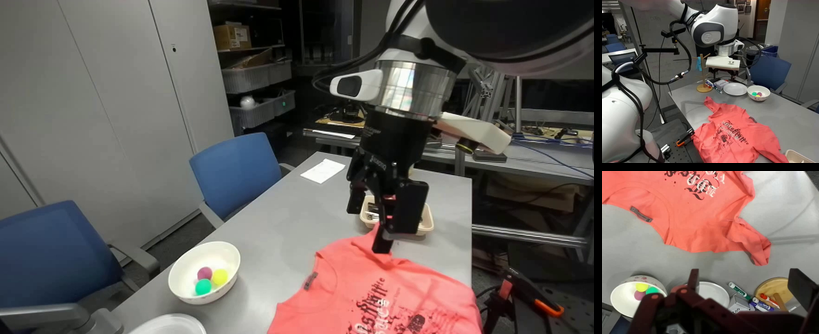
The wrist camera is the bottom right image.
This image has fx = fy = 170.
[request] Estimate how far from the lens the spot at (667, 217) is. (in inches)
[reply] roughly 18.0 inches
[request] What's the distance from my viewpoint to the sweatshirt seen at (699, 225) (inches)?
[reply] roughly 18.4 inches
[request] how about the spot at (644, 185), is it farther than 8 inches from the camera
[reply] yes
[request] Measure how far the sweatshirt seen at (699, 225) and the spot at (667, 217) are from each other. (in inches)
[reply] roughly 3.5 inches
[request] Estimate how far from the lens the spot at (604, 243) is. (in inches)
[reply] roughly 19.4 inches
